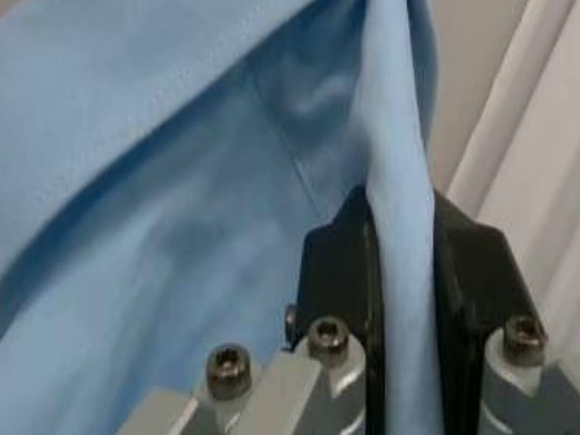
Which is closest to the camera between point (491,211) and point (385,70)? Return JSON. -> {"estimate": "point (385,70)"}
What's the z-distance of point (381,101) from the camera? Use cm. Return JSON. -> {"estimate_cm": 12.9}
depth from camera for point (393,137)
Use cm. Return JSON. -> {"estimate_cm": 12.5}
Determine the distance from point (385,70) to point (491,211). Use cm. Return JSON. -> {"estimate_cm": 45.9}
